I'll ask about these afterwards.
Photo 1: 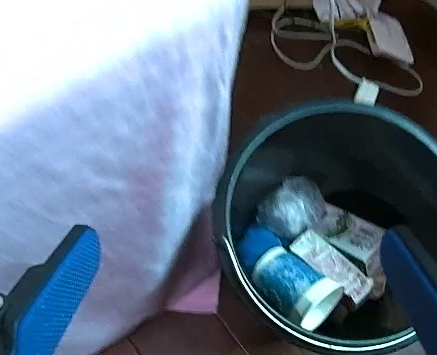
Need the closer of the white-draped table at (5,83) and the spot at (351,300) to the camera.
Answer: white-draped table at (5,83)
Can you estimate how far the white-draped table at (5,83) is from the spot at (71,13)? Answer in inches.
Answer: 1.3
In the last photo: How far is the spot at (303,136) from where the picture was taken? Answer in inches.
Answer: 14.3
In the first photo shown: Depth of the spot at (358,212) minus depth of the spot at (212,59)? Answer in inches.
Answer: 12.7
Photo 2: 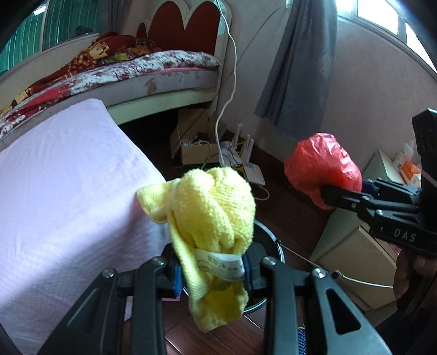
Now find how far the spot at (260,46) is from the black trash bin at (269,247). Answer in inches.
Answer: 36.1
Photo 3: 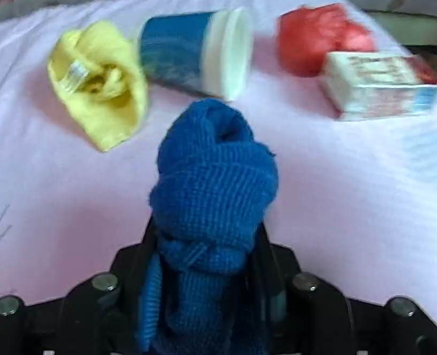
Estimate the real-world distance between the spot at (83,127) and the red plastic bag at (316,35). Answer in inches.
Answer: 8.2
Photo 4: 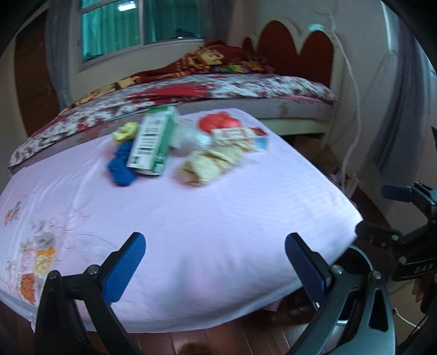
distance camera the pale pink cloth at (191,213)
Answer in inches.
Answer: 8.8
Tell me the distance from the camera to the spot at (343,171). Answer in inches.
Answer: 33.0
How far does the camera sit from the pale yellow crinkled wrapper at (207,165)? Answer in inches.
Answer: 9.9
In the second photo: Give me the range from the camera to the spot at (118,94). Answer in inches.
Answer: 21.4
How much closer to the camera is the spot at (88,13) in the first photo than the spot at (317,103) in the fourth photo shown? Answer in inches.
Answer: 23.7
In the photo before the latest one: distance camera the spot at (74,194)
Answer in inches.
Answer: 7.9
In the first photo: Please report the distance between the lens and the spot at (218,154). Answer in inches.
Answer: 8.9
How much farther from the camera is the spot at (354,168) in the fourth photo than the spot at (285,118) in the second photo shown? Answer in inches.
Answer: 6.1
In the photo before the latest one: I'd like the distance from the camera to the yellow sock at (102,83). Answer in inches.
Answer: 9.2
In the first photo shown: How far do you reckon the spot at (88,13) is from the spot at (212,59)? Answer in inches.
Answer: 2.1
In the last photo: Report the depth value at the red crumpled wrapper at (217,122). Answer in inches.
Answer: 13.5
